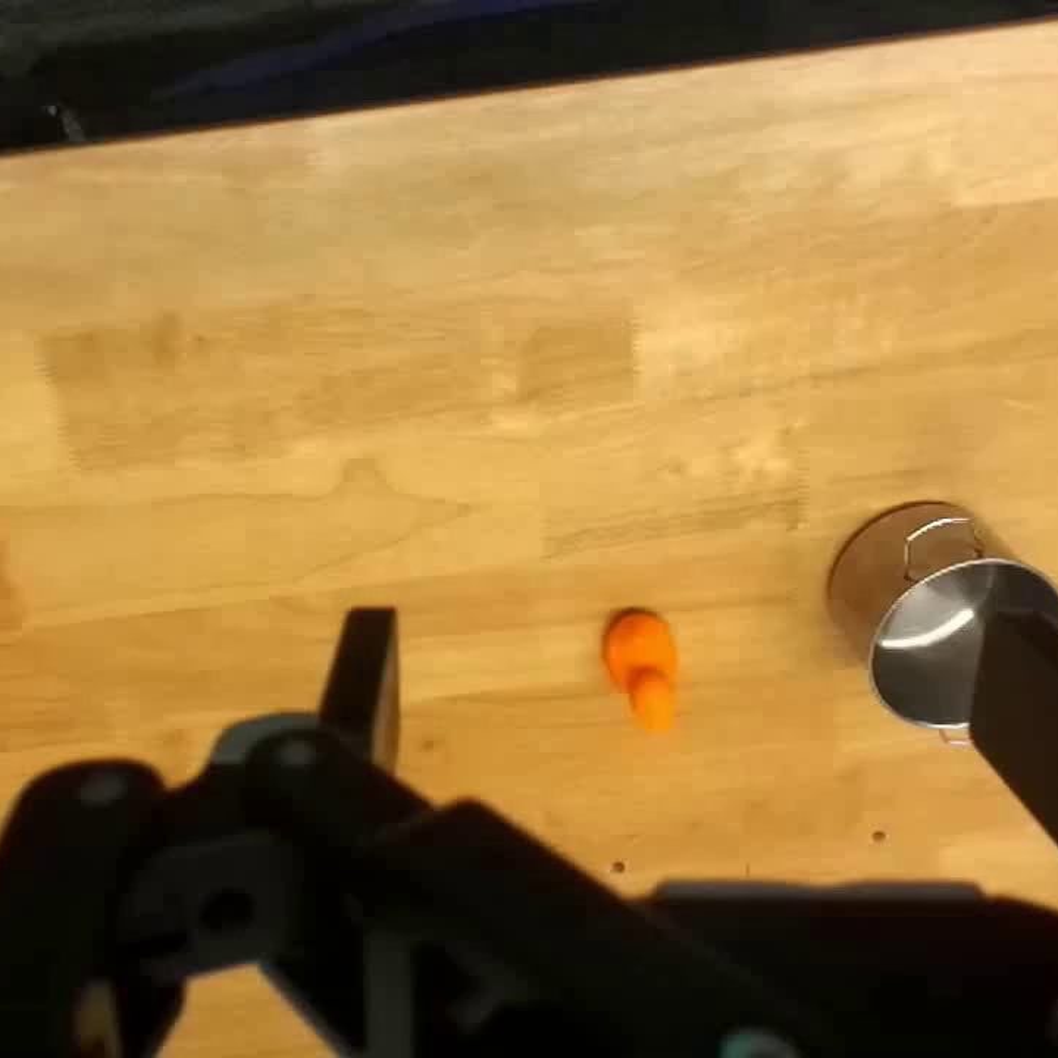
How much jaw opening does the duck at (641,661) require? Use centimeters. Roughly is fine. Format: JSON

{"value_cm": 4}

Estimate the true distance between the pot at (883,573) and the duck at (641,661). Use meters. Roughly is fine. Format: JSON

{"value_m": 0.13}

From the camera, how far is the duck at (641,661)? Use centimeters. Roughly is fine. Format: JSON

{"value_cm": 56}

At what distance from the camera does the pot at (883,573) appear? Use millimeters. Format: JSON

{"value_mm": 531}

